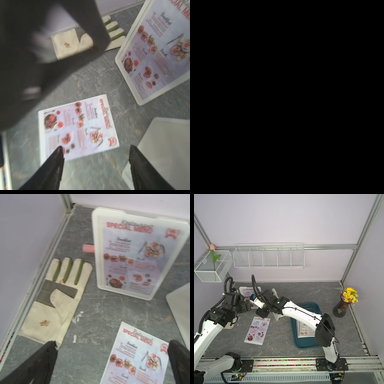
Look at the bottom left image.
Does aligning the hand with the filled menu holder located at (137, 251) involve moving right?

yes

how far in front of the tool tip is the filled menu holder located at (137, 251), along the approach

0.18m from the fingertips.

